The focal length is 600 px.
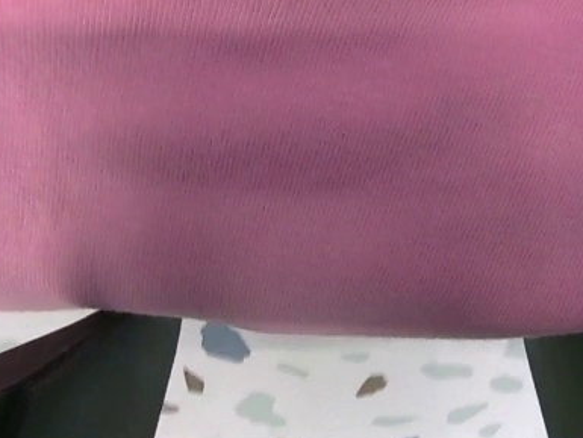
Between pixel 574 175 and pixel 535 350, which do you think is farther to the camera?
pixel 535 350

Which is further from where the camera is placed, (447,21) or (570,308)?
(570,308)

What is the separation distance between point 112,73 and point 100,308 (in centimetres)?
4.6

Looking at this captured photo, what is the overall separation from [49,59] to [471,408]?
162 mm

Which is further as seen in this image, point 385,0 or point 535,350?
point 535,350

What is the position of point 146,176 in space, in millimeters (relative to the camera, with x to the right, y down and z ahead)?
(-25, -7, 105)

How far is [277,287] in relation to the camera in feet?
0.361

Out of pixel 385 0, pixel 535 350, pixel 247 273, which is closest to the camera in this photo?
pixel 385 0

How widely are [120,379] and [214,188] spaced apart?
42mm

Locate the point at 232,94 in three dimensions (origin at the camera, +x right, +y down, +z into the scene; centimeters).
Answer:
(-0.9, -2.0, 9.7)

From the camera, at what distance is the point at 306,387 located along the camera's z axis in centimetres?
18.4

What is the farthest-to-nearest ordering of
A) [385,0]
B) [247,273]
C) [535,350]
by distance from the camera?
[535,350], [247,273], [385,0]

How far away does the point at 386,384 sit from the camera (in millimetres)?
182

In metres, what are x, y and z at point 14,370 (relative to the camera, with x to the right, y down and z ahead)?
(-0.040, 0.022, 0.091)

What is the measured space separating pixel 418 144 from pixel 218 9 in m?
0.038

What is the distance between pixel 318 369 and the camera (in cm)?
17.7

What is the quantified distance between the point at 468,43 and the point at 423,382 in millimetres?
121

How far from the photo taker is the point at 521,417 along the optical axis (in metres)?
0.196

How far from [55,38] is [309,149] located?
1.68 inches

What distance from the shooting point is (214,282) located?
0.111m

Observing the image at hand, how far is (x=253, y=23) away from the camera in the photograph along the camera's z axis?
0.091m

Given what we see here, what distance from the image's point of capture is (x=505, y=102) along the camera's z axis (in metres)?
0.095

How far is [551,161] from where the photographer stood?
0.098m
